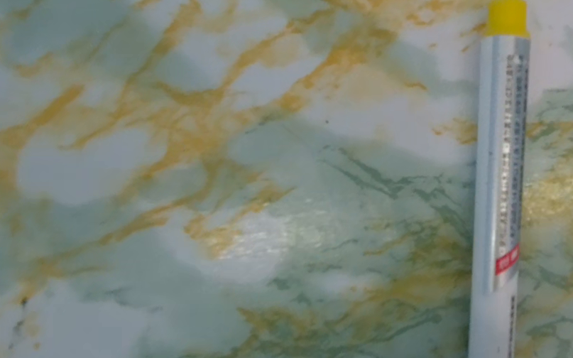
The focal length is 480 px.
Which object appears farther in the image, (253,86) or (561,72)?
(253,86)

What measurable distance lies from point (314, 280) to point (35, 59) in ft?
0.246

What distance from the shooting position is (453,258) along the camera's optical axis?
10.6 cm

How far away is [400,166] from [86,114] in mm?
70

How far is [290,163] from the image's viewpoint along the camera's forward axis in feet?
0.380

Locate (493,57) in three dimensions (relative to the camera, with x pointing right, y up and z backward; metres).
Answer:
(0.042, 0.024, -0.093)

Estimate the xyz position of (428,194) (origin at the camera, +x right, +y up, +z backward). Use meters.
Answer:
(0.032, -0.003, -0.107)

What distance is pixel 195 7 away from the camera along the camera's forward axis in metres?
0.120

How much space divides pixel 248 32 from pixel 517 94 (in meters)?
0.061

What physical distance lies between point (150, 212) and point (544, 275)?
9.1cm

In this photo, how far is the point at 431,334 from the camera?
109mm

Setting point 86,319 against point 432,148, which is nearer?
point 432,148

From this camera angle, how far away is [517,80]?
9.1 centimetres

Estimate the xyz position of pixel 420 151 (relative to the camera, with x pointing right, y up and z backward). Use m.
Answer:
(0.030, 0.006, -0.107)

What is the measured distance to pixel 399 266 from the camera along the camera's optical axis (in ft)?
0.360

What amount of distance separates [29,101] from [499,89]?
103 millimetres

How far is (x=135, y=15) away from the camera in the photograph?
12.4 cm

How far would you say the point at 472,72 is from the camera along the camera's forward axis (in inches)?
4.02

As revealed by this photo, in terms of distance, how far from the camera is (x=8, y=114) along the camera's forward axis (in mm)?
133

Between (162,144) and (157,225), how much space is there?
1.7 cm
